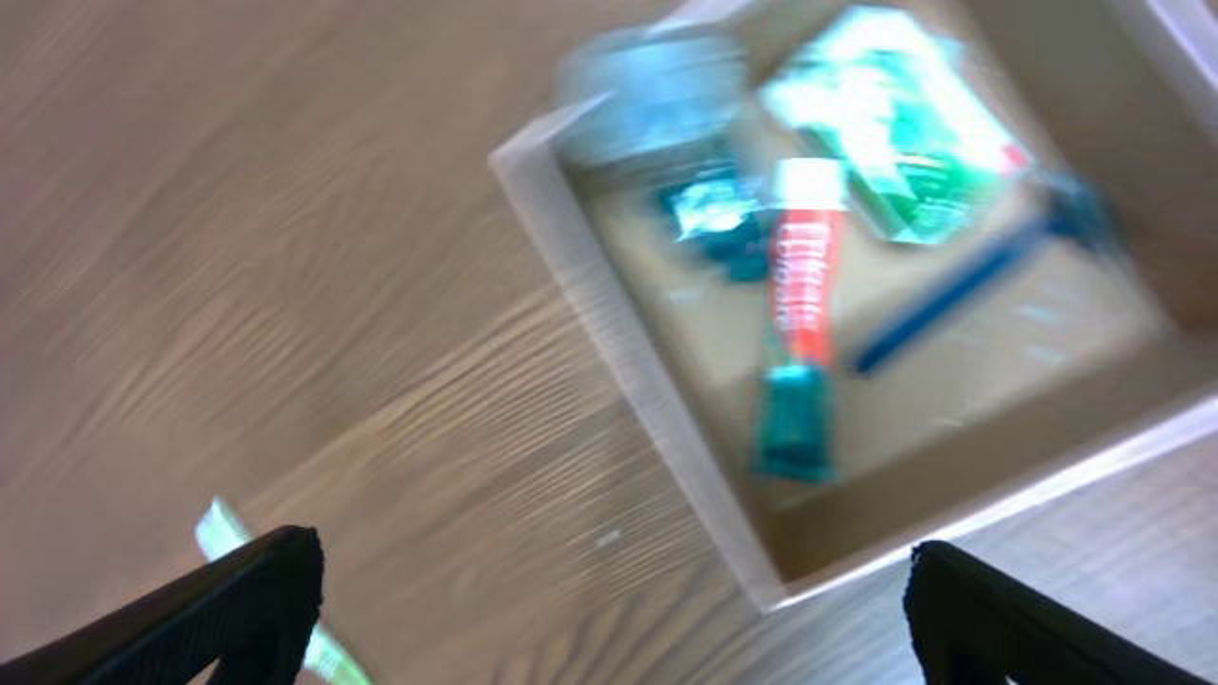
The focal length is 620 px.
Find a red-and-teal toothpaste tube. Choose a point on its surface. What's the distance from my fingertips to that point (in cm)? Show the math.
Where the fingertips would meet: at (604, 562), depth ≈ 9.5 cm
Red-and-teal toothpaste tube: at (809, 183), depth ≈ 28.7 cm
Ahead = object depth - fingertip depth = 28.7 - 9.5 = 19.2 cm
Right of the fingertips ≈ 9.3 cm
Down from the fingertips ≈ -10.8 cm
Distance = √(ahead² + right² + down²) = √(19.2² + 9.3² + (-10.8)²) = 23.9 cm
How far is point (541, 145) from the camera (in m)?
0.223
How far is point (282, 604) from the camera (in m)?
0.085
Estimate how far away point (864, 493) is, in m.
0.279
